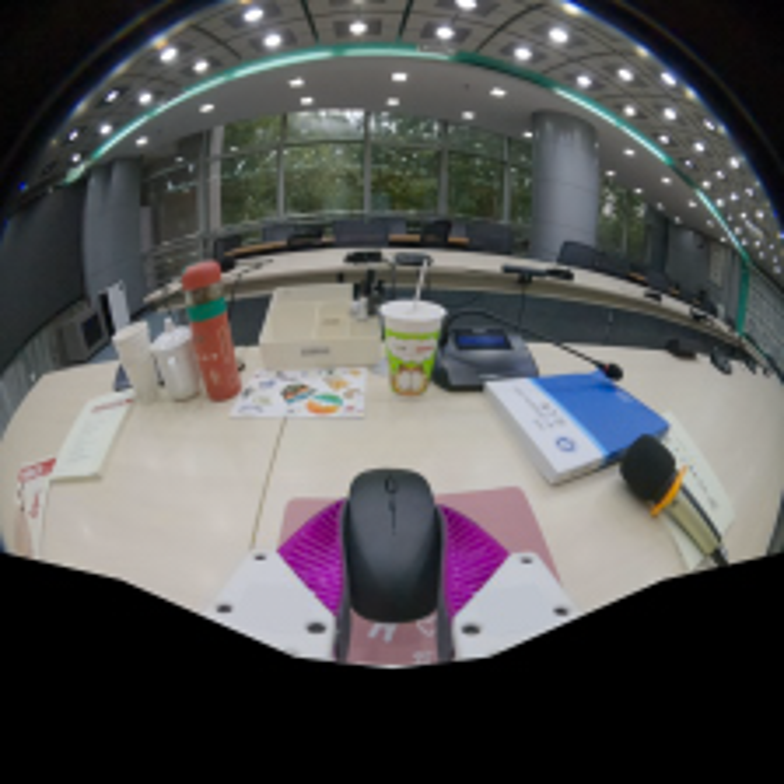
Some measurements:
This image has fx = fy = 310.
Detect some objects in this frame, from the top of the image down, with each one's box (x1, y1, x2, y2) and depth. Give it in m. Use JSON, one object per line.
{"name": "red bottle", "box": [182, 262, 242, 402], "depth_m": 0.356}
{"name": "beige box", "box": [259, 284, 382, 371], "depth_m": 0.556}
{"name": "white paper cup", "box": [382, 301, 444, 396], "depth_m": 0.400}
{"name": "black conference microphone", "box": [438, 308, 623, 382], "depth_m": 0.460}
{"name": "white ceramic mug", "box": [150, 318, 200, 402], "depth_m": 0.391}
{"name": "white paper cup", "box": [112, 322, 158, 402], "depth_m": 0.394}
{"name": "colorful sticker sheet", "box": [231, 368, 368, 420], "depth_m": 0.477}
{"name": "blue and white book", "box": [483, 371, 668, 483], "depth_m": 0.376}
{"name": "pink mouse pad", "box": [280, 486, 560, 665], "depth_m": 0.290}

